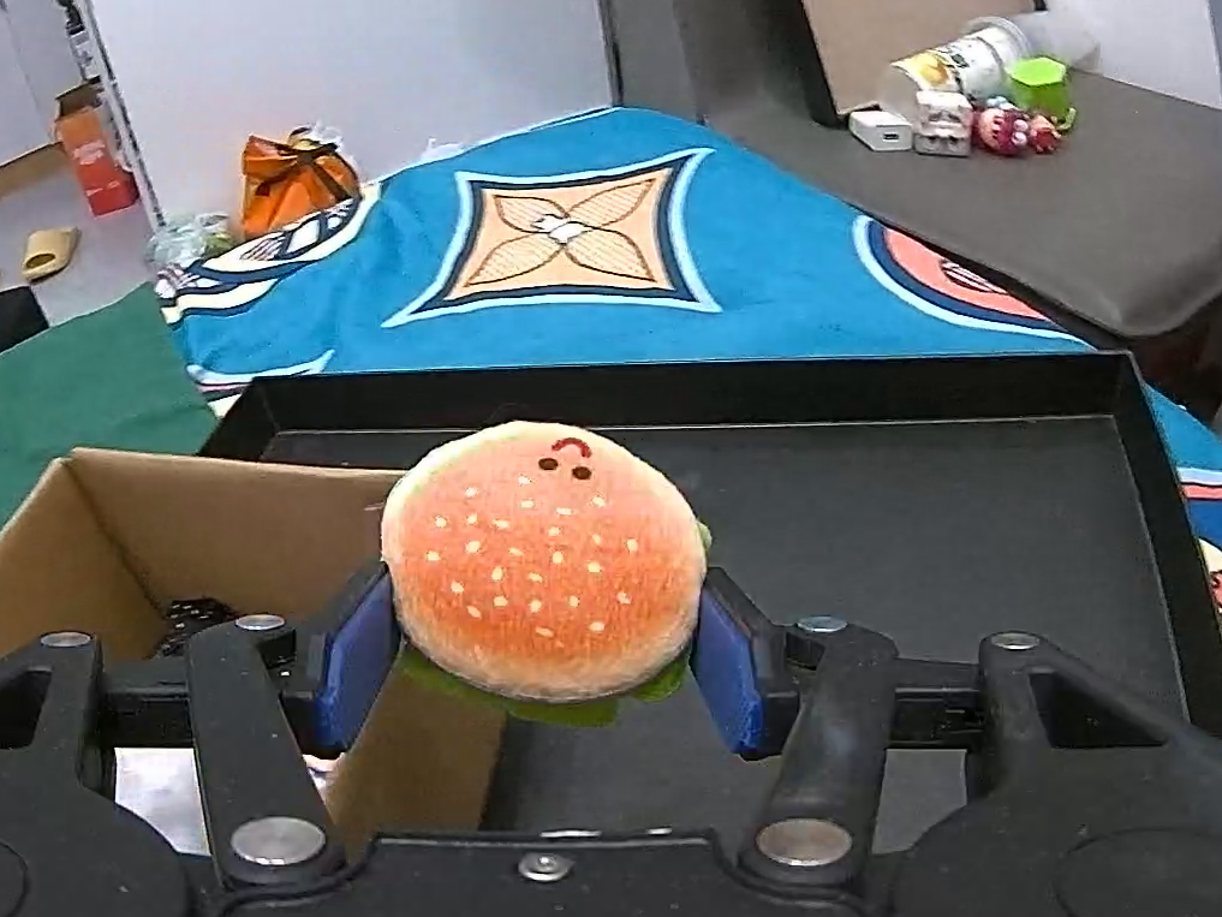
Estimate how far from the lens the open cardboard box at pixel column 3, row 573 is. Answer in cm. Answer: 24.0 cm.
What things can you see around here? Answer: I can see a plush hamburger held in a gripper, a black tray, an open cardboard box, a blue patterned cloth, an orange bag and some small items on a dark surface.
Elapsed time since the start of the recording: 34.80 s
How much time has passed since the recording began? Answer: 34.80 s have passed since the recording began.
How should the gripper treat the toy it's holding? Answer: It should hold the soft toy from both sides with a gentle but steady grip, so it doesn't get crushed or dropped.
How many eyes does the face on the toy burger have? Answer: The face on the toy burger has two eyes.
